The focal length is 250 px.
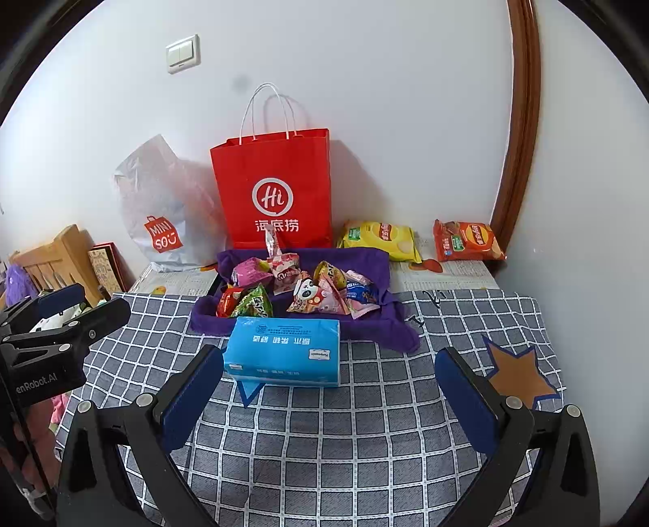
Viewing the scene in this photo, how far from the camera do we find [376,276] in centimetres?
47.3

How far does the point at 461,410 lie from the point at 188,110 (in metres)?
0.676

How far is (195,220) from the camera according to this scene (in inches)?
18.66

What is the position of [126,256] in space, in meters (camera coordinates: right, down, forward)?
(-0.753, -0.070, 0.698)

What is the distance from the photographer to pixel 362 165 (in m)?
0.533

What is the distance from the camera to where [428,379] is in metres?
0.322

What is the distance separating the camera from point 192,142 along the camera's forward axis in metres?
0.473

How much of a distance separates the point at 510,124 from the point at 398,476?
0.752 meters

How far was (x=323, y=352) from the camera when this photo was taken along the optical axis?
0.309 m

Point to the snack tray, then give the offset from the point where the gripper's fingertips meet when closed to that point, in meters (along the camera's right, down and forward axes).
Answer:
[377,324], offset (0.070, 0.036, 0.239)

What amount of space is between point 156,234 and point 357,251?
1.537 ft

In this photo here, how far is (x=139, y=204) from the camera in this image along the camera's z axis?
40.2cm

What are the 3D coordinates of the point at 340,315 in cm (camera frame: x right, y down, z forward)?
(1.9, 6.7, 42.4)

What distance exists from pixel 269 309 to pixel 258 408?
0.163 m

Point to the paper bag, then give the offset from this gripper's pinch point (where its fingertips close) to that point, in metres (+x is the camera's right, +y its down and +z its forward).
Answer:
[276, 191], offset (-0.105, -0.202, 0.332)

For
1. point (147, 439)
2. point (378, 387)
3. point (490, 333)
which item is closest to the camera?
point (147, 439)

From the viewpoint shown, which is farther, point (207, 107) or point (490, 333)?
point (207, 107)

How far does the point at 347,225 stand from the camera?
59.2 centimetres

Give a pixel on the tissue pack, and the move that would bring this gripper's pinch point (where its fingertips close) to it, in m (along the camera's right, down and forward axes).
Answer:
(284, 351), offset (-0.060, 0.061, 0.180)

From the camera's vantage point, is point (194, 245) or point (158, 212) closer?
point (158, 212)
